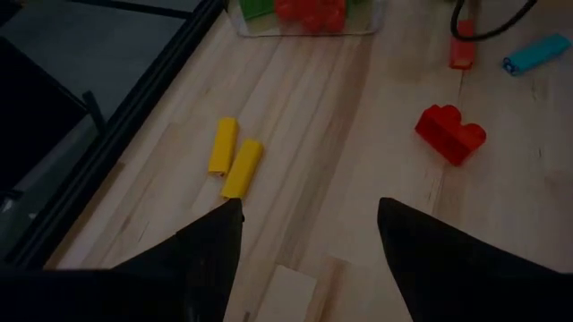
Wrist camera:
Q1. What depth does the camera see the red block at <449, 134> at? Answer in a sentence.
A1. In this image, the depth of the red block at <449, 134> is roughly 296 mm.

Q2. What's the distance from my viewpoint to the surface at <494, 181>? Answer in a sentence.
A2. From where the picture was taken, the surface at <494, 181> is about 298 mm away.

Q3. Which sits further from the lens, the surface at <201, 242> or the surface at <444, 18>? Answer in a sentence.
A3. Between the surface at <444, 18> and the surface at <201, 242>, the one lying at greater depth is the surface at <444, 18>.

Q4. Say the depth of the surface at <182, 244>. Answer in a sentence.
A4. The surface at <182, 244> appears at a camera distance of 69 mm.

